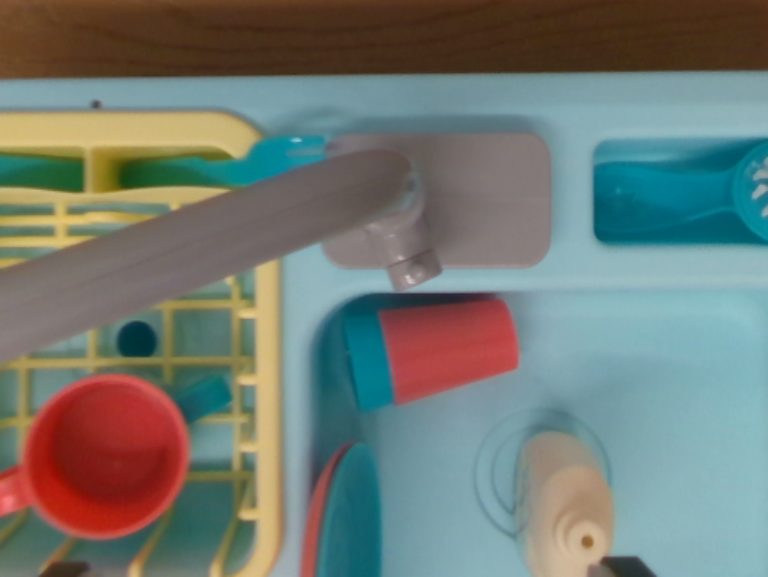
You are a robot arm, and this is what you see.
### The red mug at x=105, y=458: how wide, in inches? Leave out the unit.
2.3

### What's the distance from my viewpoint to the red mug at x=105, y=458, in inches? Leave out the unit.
15.5

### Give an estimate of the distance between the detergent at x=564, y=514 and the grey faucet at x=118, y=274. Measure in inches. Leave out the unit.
8.3

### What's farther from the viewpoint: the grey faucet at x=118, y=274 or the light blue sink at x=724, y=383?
light blue sink

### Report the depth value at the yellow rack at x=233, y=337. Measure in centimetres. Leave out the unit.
42.4

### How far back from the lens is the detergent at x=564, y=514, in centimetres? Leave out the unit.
34.1

